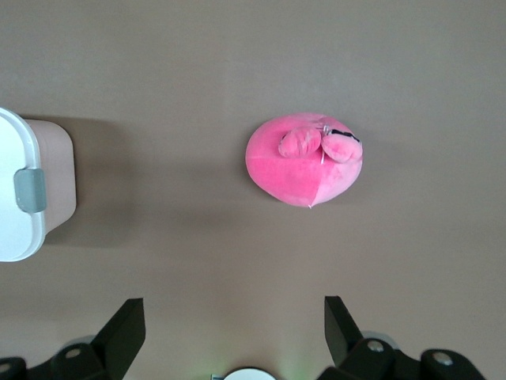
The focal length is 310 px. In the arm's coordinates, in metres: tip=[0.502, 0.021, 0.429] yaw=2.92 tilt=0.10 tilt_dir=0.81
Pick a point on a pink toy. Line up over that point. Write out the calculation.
Pink toy: at (303, 156)
Going straight down, the gripper lands at: (257, 183)
Offset right in the picture ≈ 0.065 m
Offset up in the picture ≈ 0.054 m
Picture right, in the arm's axes = (cos(yaw), sin(yaw)) = (cos(2.92), sin(2.92)) = (-0.976, 0.220)
Picture up, in the arm's axes = (-sin(yaw), cos(yaw)) = (-0.220, -0.976)
Move = offset right × picture right + offset up × picture up = 0.065 × (-0.976, 0.220) + 0.054 × (-0.220, -0.976) = (-0.075, -0.038) m
Goal = tip + move = (0.502, 0.021) + (-0.075, -0.038) = (0.427, -0.017) m
Distance to move = √((-0.075)² + (-0.038)²) = 0.084 m
Already lined up (within 0.02 m)? 0.084 ≥ 0.02, so no
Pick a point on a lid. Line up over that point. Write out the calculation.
Lid: at (21, 174)
Going straight down, the gripper lands at: (257, 183)
Offset right in the picture ≈ -0.336 m
Offset up in the picture ≈ 0.031 m
Picture right, in the arm's axes = (cos(yaw), sin(yaw)) = (cos(2.92), sin(2.92)) = (-0.976, 0.220)
Picture up, in the arm's axes = (-sin(yaw), cos(yaw)) = (-0.220, -0.976)
Move = offset right × picture right + offset up × picture up = -0.336 × (-0.976, 0.220) + 0.031 × (-0.220, -0.976) = (0.321, -0.104) m
Goal = tip + move = (0.502, 0.021) + (0.321, -0.104) = (0.823, -0.083) m
Distance to move = √(0.321² + (-0.104)²) = 0.337 m
Already lined up (within 0.02 m)? 0.337 ≥ 0.02, so no
